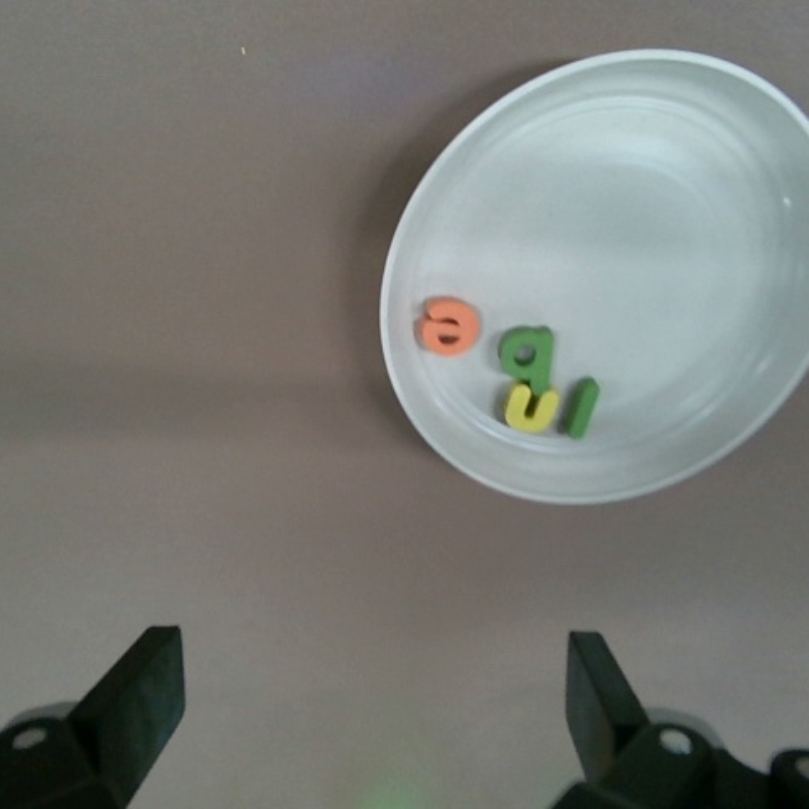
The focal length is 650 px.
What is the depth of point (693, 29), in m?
0.248
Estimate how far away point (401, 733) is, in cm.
44.0
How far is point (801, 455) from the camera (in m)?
0.353
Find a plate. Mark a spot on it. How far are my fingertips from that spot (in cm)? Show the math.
Where the fingertips would meet: pixel (381, 644), depth ≈ 16.4 cm
Plate: pixel (642, 206), depth ≈ 27.6 cm
Ahead = object depth - fingertip depth = 27.6 - 16.4 = 11.2 cm
Right of the fingertips ≈ 10.4 cm
Down from the fingertips ≈ -14.5 cm
Distance = √(ahead² + right² + down²) = √(11.2² + 10.4² + (-14.5)²) = 21.1 cm
